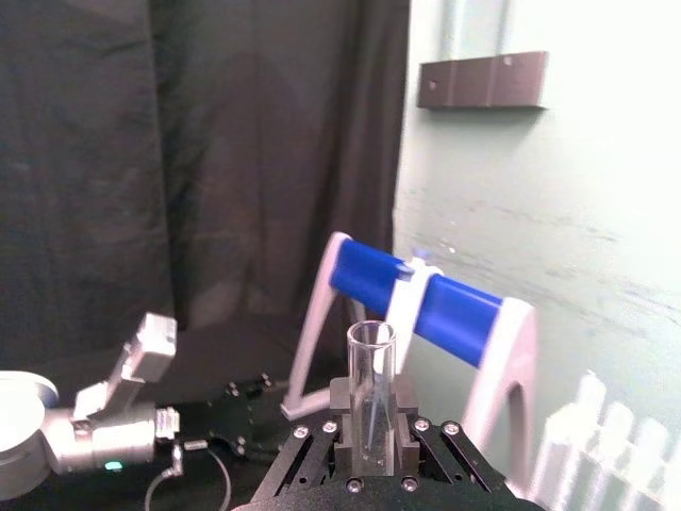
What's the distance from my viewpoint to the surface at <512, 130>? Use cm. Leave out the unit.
76.1
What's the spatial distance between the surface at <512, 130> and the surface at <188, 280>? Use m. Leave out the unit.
0.681
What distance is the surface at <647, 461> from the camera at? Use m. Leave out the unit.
0.310
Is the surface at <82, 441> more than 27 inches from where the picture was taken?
No
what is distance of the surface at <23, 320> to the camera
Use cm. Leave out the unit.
68.7
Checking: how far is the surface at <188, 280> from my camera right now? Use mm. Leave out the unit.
836
